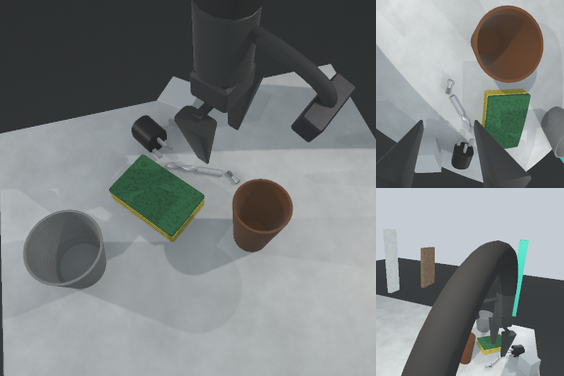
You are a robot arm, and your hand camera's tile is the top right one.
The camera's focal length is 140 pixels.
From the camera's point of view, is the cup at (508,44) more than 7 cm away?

Yes.

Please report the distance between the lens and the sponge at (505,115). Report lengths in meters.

Around 0.222 m.

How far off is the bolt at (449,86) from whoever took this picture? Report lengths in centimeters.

Roughly 21.5 cm.

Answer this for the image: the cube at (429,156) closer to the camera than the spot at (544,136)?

Yes.

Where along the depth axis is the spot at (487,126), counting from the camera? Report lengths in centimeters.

Roughly 22.6 cm from the viewpoint.

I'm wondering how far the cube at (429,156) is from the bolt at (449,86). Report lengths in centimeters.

It's about 12.4 cm.

